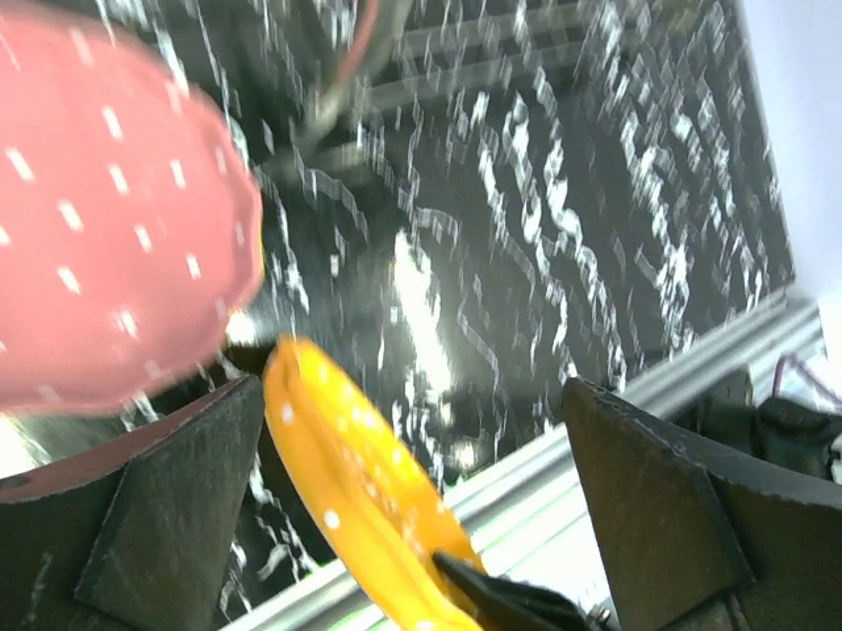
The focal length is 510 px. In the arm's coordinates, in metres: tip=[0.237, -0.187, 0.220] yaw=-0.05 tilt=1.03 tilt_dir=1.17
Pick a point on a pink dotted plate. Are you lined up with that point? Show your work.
Pink dotted plate: at (129, 197)
Where the gripper would land, going straight down: (254, 368)
Offset right in the picture ≈ -0.077 m
Offset up in the picture ≈ 0.093 m
Picture right, in the arm's axes = (cos(yaw), sin(yaw)) = (cos(-0.05), sin(-0.05)) = (0.999, -0.050)
Picture up, in the arm's axes = (-sin(yaw), cos(yaw)) = (0.050, 0.999)
Move = offset right * picture right + offset up * picture up = -0.077 * (0.999, -0.050) + 0.093 * (0.050, 0.999) = (-0.072, 0.097) m
Target = tip + move = (0.237, -0.187) + (-0.072, 0.097) = (0.165, -0.090) m
Distance to move = sqrt((-0.072)^2 + 0.097^2) = 0.121 m
Lined up (within 0.02 m)? 0.121 >= 0.02, so no
